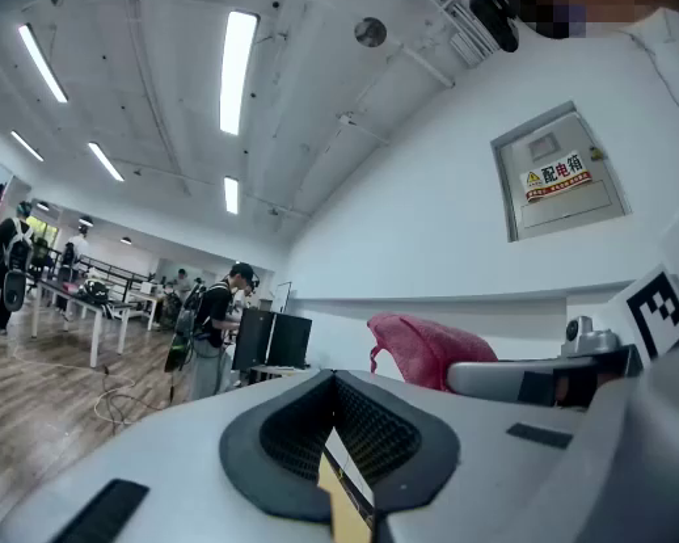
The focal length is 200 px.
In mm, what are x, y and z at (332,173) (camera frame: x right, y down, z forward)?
(-93, -1361, 2591)

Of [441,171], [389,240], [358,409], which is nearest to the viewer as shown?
[358,409]

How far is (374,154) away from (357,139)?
257 mm

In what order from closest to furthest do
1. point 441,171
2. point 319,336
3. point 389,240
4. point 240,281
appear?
1. point 441,171
2. point 389,240
3. point 240,281
4. point 319,336

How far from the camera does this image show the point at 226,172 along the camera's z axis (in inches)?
119.85

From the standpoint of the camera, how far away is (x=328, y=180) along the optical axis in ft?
8.979

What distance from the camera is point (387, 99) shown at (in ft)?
4.717

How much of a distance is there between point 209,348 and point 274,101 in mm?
2615

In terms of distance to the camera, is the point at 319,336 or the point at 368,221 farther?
the point at 319,336

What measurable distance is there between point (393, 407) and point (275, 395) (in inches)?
1.98

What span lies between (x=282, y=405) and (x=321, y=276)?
231.5 cm

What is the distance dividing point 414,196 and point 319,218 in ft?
7.250

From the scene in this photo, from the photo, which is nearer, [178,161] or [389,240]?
[389,240]

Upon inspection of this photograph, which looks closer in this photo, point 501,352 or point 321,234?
point 501,352

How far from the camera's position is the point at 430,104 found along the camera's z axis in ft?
4.365

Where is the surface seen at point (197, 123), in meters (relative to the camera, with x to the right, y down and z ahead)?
(-1.988, -2.107, 2.034)

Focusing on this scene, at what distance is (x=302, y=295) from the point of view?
9.371 ft

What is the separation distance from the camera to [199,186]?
11.712 ft

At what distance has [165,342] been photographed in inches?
117.87

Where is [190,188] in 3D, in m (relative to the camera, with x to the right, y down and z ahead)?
(-3.369, -1.918, 3.657)

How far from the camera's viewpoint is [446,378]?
0.129 meters

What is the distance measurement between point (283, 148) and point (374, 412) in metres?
3.041

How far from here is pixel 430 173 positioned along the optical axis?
3.929 feet
